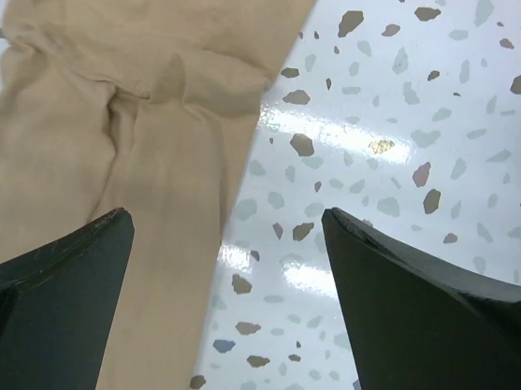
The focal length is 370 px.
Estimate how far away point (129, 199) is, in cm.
30.5
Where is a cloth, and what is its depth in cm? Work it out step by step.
Pixel: (150, 44)
Opposite edges: (3, 88), (242, 172)
Apparent size = sqrt((242 - 3)**2 + (172 - 88)**2) = 253 px
Real size ~ 21.3 cm
Depth = focal length * real size / apparent size = 370 * 21.3 / 253 = 31.2 cm
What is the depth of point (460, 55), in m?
0.282
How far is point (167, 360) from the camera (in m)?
0.314
